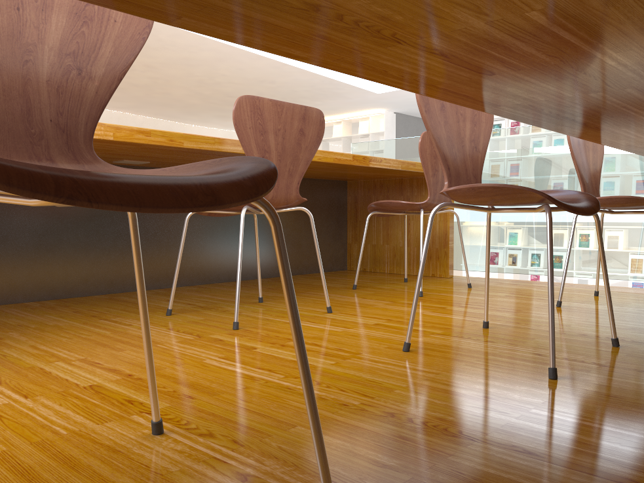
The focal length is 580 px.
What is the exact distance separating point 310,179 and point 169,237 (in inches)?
38.9

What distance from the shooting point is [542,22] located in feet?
2.24

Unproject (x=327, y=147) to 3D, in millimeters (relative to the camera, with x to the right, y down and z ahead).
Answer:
(110, -1975, 12160)

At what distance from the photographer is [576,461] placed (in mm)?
783

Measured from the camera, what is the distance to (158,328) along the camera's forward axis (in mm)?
1733

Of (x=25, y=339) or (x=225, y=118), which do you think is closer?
(x=25, y=339)

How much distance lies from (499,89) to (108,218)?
1.91m

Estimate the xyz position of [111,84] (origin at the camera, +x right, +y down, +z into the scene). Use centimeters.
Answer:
(-28, -21, 78)

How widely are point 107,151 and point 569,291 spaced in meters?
1.99

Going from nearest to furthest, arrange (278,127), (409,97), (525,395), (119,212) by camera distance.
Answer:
1. (525,395)
2. (278,127)
3. (119,212)
4. (409,97)

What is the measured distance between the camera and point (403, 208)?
2530 millimetres

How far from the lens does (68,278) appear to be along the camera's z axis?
7.78 ft

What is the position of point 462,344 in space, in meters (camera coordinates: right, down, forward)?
(0.36, 0.27, 1.50)

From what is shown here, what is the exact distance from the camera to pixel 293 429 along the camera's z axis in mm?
901

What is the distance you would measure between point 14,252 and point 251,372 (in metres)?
1.44

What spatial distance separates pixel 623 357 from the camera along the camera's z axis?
1.36 metres

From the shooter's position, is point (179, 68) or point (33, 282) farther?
point (179, 68)

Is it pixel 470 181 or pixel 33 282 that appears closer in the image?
pixel 470 181

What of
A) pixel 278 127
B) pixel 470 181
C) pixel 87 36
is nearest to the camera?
pixel 87 36

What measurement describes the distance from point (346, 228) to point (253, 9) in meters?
3.00

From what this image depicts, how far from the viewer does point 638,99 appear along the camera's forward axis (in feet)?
3.70

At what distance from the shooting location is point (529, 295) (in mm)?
2459

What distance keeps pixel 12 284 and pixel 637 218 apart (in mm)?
2696
